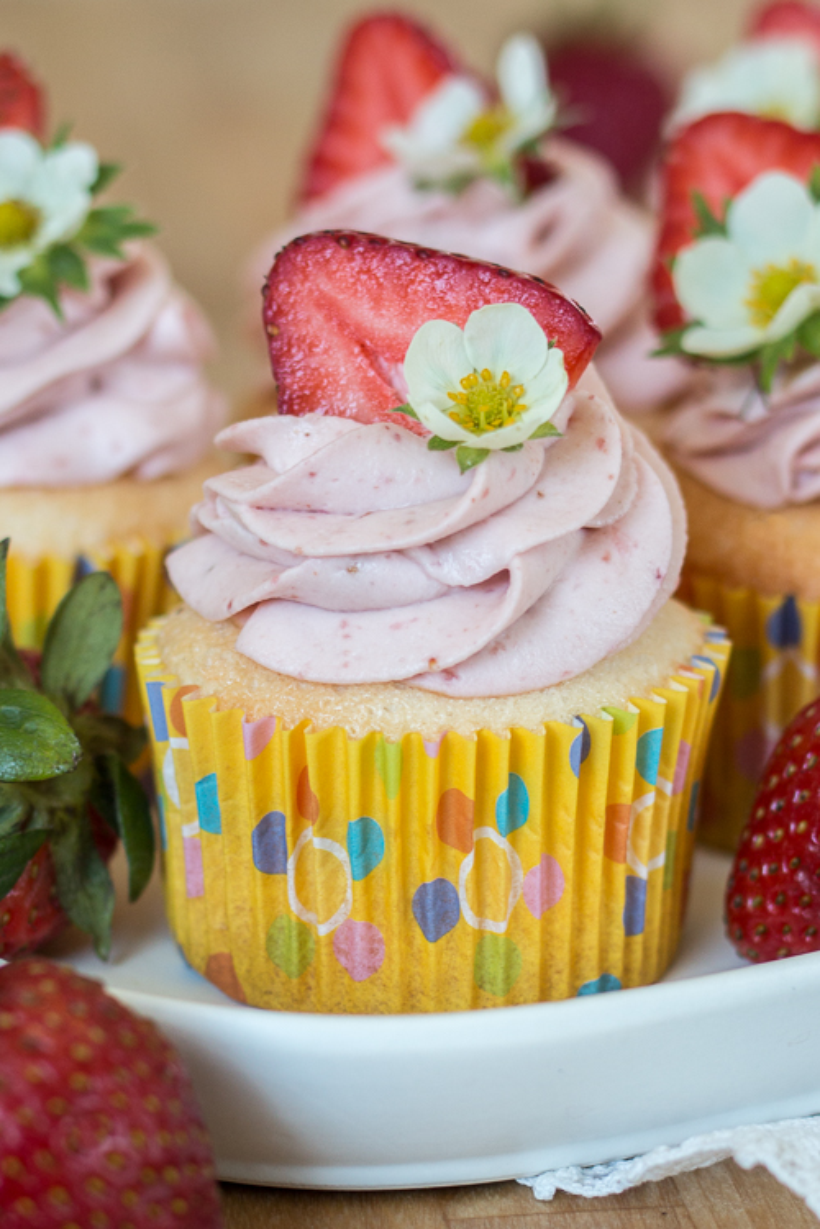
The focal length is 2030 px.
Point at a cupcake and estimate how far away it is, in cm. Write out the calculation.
Location: (427, 657)
Endpoints: (427, 1005), (433, 251)
Size in pixels = sqrt((433 - 427)^2 + (1005 - 251)^2) = 754 px
Real size: about 8.8 cm
Depth = focal length * real size / size in pixels = 2030 * 8.8 / 754 = 23.7 cm
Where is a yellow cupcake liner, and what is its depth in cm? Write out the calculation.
Location: (427, 848)
Endpoints: (166, 857), (692, 843)
Size in pixels = sqrt((692 - 166)^2 + (857 - 843)^2) = 526 px
Real size: about 6.2 cm
Depth = focal length * real size / size in pixels = 2030 * 6.2 / 526 = 23.9 cm
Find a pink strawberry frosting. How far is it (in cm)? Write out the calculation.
Location: (435, 553)
Endpoints: (169, 562), (681, 543)
Size in pixels = sqrt((681 - 169)^2 + (562 - 543)^2) = 512 px
Real size: about 6.0 cm
Depth = focal length * real size / size in pixels = 2030 * 6.0 / 512 = 23.8 cm
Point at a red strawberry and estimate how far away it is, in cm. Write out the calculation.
Location: (381, 317)
Endpoints: (266, 326), (571, 300)
Size in pixels = sqrt((571 - 266)^2 + (326 - 300)^2) = 306 px
Real size: about 3.7 cm
Depth = focal length * real size / size in pixels = 2030 * 3.7 / 306 = 24.5 cm
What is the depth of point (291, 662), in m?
0.234
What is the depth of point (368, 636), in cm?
23.4
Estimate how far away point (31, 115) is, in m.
0.321
